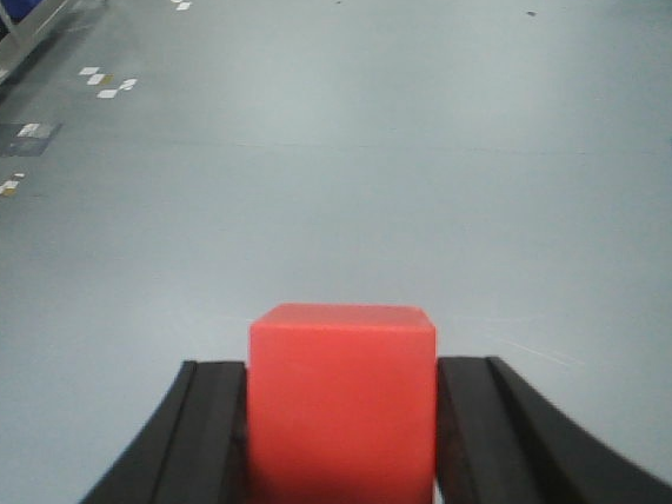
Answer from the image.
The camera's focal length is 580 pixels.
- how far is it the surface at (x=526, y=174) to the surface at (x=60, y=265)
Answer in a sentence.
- The distance is about 1.23 metres.
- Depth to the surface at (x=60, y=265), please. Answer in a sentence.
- The camera is 1.49 metres from the surface at (x=60, y=265).
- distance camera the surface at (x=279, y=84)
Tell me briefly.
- Maybe 1.97 metres.
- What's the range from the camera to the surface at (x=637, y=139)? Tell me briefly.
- 1.59 metres.
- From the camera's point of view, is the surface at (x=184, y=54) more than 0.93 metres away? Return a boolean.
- true
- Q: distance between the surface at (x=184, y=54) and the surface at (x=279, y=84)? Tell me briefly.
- About 0.53 metres, straight-line.
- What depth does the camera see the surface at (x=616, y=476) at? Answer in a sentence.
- It's roughly 0.07 metres from the lens.
